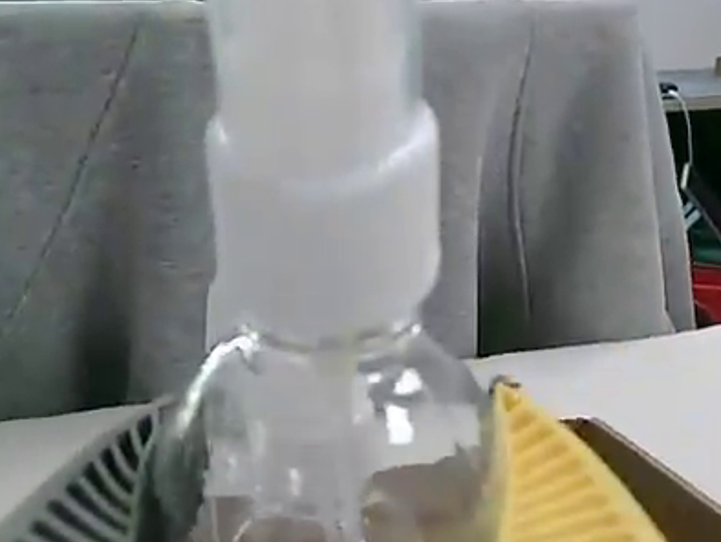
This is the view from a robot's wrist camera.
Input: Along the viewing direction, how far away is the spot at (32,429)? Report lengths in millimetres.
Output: 389 mm or so.
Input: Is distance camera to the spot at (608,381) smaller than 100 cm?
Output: yep
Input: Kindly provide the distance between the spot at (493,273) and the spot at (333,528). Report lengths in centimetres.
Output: I get 42.8 cm.
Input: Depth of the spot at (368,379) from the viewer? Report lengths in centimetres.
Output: Around 9.5 cm.
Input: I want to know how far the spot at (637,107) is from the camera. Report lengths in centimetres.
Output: Close to 49.3 cm.
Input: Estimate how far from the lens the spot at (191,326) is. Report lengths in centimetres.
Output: Close to 43.6 cm.
